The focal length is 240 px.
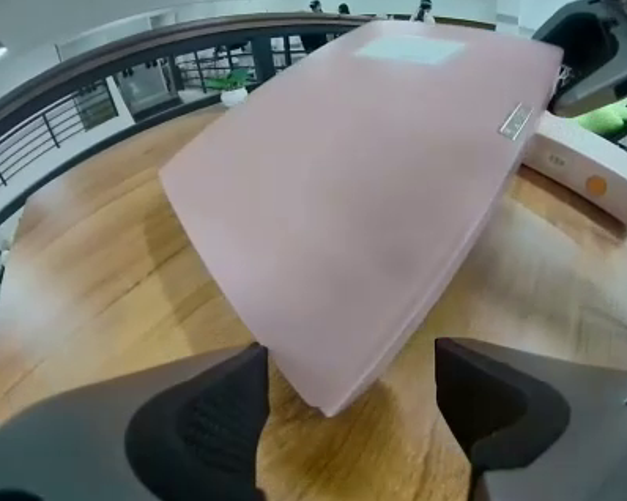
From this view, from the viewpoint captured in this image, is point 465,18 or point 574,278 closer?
point 574,278

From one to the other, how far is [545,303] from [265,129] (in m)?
0.260

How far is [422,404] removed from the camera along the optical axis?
113mm

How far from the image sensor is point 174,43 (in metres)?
0.464

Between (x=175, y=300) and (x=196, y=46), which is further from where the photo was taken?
(x=196, y=46)

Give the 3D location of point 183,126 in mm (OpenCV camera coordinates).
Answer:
(-288, -257, 454)

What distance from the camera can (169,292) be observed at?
0.181m

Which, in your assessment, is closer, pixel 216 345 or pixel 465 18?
pixel 216 345

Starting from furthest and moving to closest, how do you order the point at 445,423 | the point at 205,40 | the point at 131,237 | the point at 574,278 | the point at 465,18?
the point at 465,18 → the point at 205,40 → the point at 131,237 → the point at 574,278 → the point at 445,423

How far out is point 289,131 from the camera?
0.524ft

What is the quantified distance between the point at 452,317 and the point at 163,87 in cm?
825.9

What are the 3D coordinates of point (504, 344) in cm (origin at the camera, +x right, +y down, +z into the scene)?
(12.3, 6.6, 12.3)

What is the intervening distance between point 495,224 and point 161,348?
11.81 inches

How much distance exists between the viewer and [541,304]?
0.437 feet

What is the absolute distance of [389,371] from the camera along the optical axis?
128 millimetres

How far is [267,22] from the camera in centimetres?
57.0

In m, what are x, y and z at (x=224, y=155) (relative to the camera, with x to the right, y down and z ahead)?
(-0.071, -0.073, 0.176)

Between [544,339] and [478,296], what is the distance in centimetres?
5.9

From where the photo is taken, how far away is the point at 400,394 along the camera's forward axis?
0.389 feet

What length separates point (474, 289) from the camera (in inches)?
6.02

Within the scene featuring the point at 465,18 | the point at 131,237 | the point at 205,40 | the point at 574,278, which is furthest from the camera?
the point at 465,18

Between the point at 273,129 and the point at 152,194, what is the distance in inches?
8.38

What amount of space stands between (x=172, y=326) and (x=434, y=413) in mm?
176
